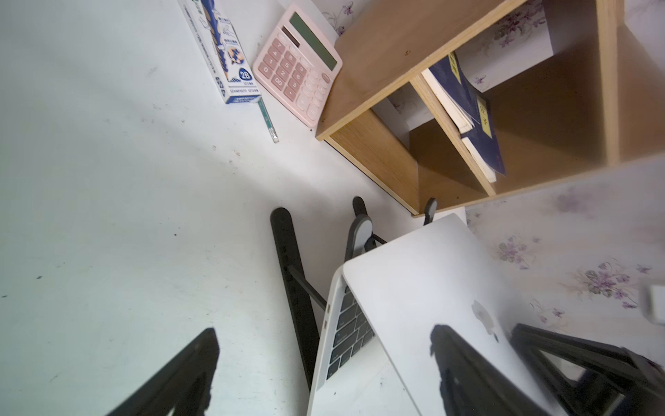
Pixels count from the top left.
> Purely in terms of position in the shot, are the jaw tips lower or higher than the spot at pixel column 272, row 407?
Higher.
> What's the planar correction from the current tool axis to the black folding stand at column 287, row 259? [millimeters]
Left by 50 millimeters, down by 98 millimeters.
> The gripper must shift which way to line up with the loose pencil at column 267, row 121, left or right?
Left.
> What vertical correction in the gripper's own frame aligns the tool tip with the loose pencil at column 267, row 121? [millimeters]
Up by 39 millimeters.
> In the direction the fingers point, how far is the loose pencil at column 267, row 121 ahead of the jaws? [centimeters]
27.4 centimeters.
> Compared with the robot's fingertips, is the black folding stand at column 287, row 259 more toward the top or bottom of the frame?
Top.
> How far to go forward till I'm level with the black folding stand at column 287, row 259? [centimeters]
16.7 centimeters.
